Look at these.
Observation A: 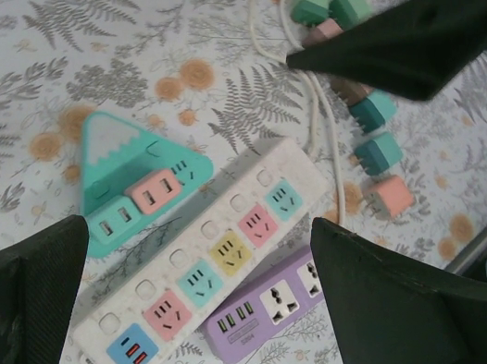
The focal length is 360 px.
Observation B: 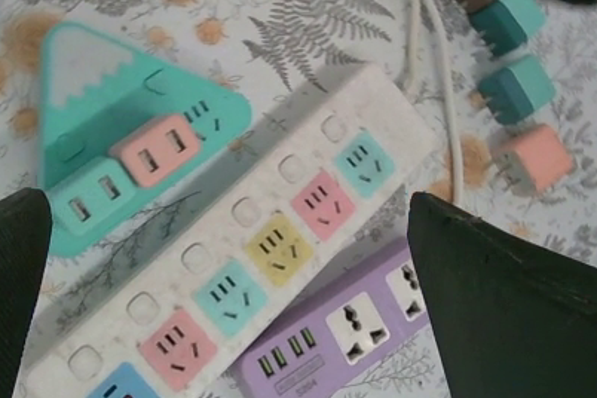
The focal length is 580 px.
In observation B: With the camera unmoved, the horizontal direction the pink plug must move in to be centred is right.
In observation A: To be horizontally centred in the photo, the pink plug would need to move right.
